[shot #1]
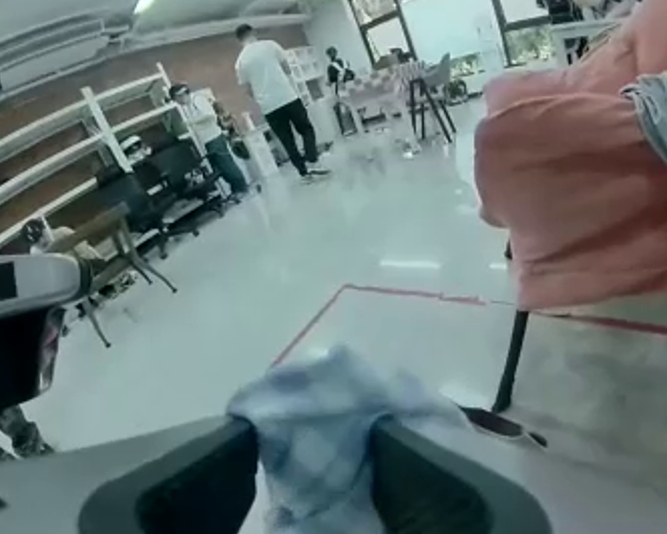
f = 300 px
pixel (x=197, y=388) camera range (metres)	1.02
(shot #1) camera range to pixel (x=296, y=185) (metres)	3.28
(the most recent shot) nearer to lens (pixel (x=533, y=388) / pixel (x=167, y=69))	pixel (x=533, y=388)
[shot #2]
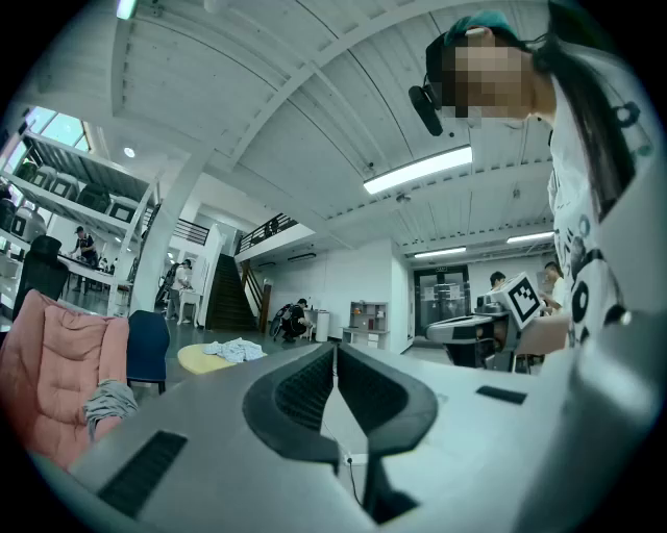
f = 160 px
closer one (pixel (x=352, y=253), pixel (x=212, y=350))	pixel (x=212, y=350)
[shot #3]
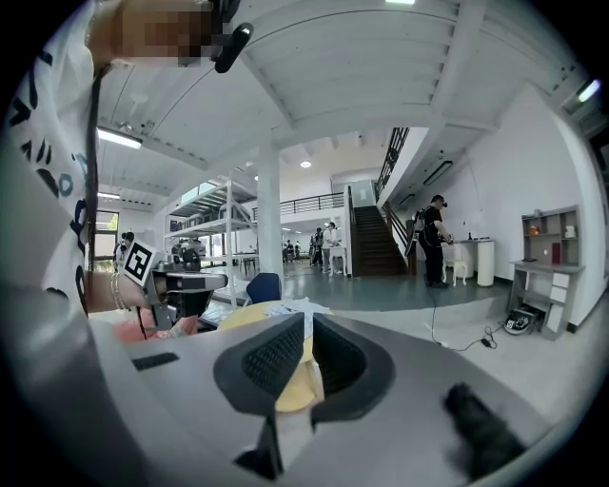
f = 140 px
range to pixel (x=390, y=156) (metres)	4.05
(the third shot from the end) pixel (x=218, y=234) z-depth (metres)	2.75
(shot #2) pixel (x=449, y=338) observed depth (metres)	0.19
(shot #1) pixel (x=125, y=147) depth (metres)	2.98
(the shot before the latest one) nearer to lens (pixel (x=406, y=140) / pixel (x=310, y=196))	pixel (x=406, y=140)
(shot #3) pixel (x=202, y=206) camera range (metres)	1.97
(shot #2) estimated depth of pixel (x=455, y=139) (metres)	1.22
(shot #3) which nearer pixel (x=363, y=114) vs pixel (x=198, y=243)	pixel (x=363, y=114)
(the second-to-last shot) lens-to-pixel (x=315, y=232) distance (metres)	3.34
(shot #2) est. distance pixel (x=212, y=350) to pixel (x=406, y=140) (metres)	2.62
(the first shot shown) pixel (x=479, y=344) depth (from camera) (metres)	0.78
